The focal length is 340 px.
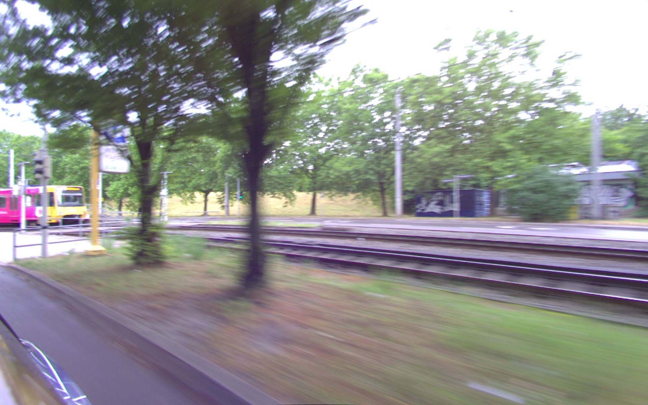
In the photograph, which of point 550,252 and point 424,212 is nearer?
point 550,252

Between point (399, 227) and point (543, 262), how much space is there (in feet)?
38.3

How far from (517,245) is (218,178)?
3923 centimetres

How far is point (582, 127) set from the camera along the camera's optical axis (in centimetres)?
2158

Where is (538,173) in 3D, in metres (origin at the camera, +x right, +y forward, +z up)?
(13.39, 20.55, 1.63)

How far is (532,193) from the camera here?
66.7ft

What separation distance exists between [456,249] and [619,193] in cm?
3080

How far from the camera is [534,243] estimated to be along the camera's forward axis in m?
11.0

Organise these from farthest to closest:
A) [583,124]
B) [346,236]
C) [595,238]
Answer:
[583,124], [346,236], [595,238]

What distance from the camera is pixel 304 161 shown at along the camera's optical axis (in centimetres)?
4094

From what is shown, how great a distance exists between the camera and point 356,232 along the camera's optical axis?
17108 millimetres

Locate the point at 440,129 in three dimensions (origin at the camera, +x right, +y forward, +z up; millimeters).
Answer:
(9087, 25089, 5215)

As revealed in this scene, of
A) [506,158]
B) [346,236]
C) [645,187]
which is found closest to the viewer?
[346,236]

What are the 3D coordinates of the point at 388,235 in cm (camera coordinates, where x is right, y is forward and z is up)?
(306, 1473, -147)

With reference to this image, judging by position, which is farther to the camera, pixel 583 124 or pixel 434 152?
pixel 583 124

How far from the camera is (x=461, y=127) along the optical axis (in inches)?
1020

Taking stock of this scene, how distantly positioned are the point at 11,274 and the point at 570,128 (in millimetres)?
31767

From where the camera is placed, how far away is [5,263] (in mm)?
9558

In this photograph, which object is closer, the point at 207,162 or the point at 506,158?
the point at 506,158

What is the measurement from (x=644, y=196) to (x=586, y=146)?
52.7 feet

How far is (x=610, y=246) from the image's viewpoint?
31.3 feet

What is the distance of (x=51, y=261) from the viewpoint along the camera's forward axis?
28.7 feet

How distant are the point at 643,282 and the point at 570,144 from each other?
2369 centimetres
